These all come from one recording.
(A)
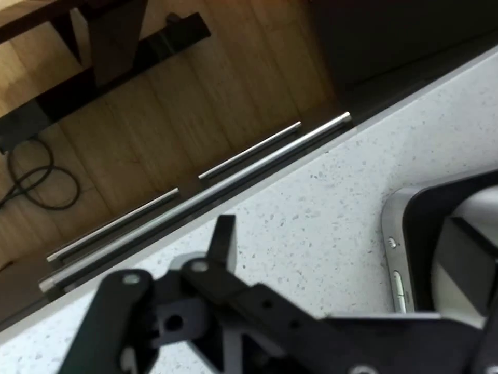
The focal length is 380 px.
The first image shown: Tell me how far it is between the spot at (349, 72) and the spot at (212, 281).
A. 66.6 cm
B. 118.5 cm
B.
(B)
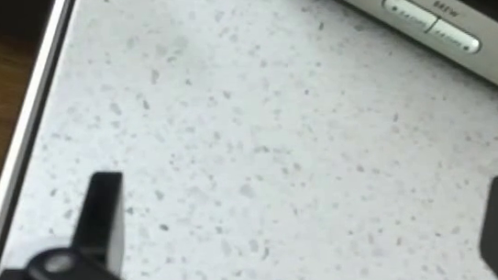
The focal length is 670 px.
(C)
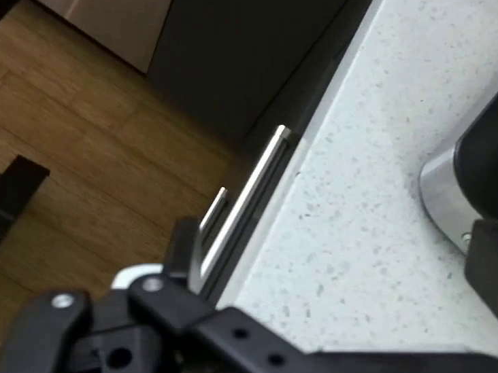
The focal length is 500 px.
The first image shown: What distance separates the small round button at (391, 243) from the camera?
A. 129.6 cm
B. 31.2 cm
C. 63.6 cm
B.
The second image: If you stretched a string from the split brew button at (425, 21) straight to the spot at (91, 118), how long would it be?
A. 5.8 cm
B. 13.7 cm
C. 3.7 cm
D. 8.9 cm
B.
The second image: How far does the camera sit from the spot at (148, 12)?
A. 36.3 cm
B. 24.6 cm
B.
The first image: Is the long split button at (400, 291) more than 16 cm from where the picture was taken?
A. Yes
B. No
A.
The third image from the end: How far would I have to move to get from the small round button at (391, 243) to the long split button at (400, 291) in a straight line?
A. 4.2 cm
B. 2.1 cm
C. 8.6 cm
A.
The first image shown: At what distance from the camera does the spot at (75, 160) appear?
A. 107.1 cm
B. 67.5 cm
A.
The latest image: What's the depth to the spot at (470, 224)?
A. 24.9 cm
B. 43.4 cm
A.
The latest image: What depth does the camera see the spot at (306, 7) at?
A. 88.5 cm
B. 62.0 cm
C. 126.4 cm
A.
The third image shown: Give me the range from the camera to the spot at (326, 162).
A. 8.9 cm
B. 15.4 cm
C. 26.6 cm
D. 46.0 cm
C.
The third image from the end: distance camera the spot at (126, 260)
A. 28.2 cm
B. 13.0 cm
A.
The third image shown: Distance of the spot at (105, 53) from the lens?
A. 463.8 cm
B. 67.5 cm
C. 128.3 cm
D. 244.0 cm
C.
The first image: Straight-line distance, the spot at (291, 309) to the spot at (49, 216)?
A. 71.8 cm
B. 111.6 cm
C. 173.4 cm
B.
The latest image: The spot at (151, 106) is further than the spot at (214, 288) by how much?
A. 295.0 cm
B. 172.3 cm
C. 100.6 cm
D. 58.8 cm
C.
